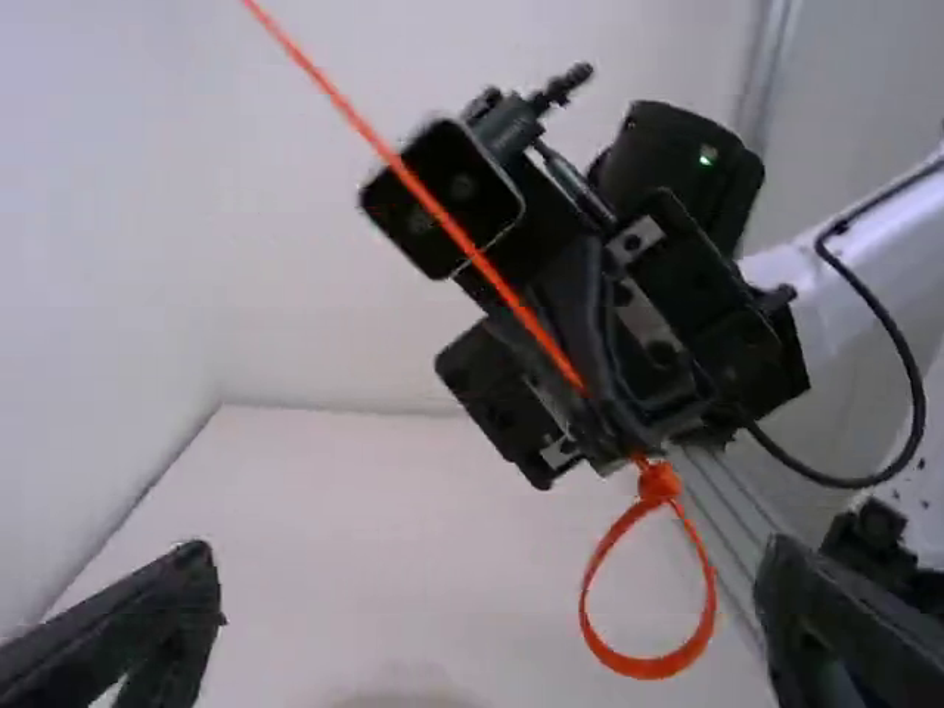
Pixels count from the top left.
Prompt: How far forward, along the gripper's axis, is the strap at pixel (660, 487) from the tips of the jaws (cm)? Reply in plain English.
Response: Around 3.2 centimetres to go.

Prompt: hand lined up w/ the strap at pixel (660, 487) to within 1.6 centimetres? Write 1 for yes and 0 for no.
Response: 0

